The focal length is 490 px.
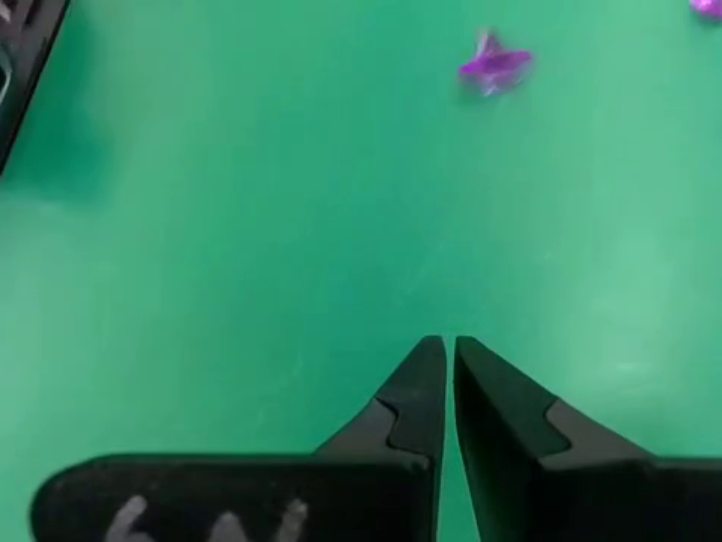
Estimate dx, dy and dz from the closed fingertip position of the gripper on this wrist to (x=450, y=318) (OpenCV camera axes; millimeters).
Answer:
(8, -5, 40)

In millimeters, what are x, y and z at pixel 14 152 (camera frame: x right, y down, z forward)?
(-125, -43, 187)

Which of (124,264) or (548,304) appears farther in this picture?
(124,264)

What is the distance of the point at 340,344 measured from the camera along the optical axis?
15.3cm

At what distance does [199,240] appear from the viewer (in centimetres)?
16.8

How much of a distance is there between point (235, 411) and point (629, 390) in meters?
0.119

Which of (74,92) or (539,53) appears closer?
(539,53)

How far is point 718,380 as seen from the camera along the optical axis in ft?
0.434

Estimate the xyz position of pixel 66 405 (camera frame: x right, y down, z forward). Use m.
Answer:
(-0.095, 0.044, 0.166)

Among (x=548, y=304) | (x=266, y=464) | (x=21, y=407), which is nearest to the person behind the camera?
(x=266, y=464)

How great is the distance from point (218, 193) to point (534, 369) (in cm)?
11.8

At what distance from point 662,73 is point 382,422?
15.2 cm

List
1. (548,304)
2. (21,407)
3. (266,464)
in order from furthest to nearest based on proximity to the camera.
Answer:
1. (21,407)
2. (548,304)
3. (266,464)

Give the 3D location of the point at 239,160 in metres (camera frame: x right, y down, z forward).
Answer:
(-0.041, -0.038, 0.171)

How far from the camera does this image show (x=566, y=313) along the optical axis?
0.464 ft

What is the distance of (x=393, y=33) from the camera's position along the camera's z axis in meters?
0.170

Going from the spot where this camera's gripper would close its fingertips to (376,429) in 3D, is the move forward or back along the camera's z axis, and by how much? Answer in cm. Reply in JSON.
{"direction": "back", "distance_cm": 4.3}

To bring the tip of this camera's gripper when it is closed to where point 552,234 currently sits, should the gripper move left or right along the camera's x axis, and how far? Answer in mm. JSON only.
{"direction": "right", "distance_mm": 40}

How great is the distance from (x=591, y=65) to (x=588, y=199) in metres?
0.046

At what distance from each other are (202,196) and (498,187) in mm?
99

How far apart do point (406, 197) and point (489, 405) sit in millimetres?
97

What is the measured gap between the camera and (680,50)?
15.0 centimetres

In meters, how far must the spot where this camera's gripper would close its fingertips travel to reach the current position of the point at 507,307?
0.045

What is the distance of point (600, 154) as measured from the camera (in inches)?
5.85

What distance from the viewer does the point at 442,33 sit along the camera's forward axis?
0.547 feet

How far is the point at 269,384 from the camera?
15.5 centimetres

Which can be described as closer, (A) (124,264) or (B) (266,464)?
(B) (266,464)
